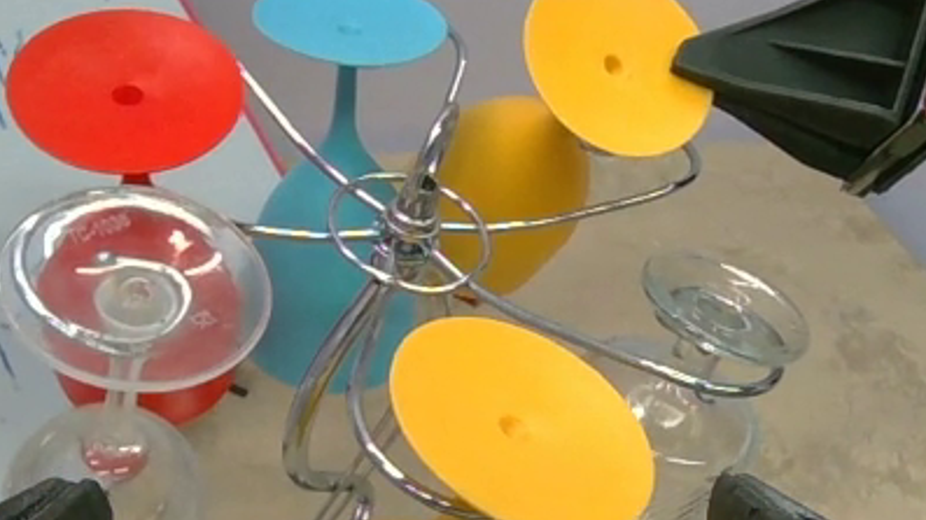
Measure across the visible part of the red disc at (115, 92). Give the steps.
Actual span ≈ 7.3 cm
Endpoints: (8, 92), (243, 92)
Span in pixels = 243 - 8 = 235 px
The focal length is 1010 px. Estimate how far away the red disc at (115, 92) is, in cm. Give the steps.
Distance = focal length * actual span / span in pixels = 1010 * 7.3 / 235 = 31.4 cm
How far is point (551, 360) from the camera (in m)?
0.280
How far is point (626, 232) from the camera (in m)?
0.907
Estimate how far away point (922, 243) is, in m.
1.029
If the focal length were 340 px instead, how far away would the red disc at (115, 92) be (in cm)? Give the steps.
Distance = focal length * actual span / span in pixels = 340 * 7.3 / 235 = 10.6 cm
